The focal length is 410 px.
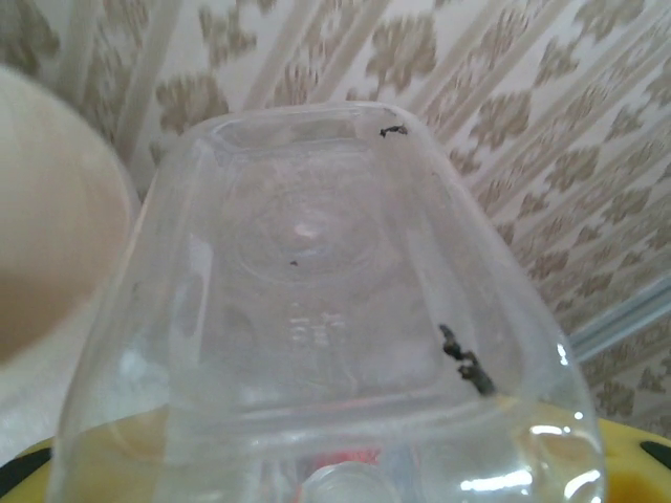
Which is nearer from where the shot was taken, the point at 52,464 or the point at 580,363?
the point at 52,464

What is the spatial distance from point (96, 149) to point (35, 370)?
157 millimetres

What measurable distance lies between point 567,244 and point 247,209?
0.562 metres

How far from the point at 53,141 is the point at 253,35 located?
0.172m

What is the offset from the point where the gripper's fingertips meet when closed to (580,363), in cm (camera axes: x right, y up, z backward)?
(50.7, -20.0, -75.9)

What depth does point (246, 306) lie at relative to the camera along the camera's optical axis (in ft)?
0.584

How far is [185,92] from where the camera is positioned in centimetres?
35.9

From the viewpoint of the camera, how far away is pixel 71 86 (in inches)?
13.32

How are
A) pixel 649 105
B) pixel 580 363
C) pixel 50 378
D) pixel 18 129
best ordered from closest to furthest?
pixel 50 378 < pixel 18 129 < pixel 649 105 < pixel 580 363

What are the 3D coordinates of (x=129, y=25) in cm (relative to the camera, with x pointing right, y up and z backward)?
(-16.3, 17.6, -31.4)

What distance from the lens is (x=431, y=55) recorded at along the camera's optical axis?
14.63 inches

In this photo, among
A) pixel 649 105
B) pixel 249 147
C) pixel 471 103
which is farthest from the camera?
pixel 649 105

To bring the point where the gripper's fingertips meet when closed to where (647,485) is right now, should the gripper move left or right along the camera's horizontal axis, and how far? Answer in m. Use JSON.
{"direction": "right", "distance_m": 0.039}

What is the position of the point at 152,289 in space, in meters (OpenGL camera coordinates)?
(-0.076, -0.015, -0.166)

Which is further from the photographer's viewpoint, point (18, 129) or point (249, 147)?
point (18, 129)

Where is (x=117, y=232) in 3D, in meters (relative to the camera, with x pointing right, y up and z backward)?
(-0.132, 0.012, -0.242)

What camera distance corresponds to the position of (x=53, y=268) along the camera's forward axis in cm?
31.8

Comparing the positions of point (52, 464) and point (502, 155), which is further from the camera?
point (502, 155)

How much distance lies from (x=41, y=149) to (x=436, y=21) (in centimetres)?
32.5

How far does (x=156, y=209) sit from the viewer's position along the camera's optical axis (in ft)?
0.636

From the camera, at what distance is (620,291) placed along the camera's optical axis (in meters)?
0.751

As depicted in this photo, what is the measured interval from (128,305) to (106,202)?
0.130 metres

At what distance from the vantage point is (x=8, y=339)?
14.46 inches

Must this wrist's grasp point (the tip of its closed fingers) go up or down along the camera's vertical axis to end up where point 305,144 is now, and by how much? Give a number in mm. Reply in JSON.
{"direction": "up", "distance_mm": 100}

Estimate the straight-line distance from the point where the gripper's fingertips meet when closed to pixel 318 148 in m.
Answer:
0.185

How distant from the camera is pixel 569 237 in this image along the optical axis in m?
0.604

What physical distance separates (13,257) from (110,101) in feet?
0.507
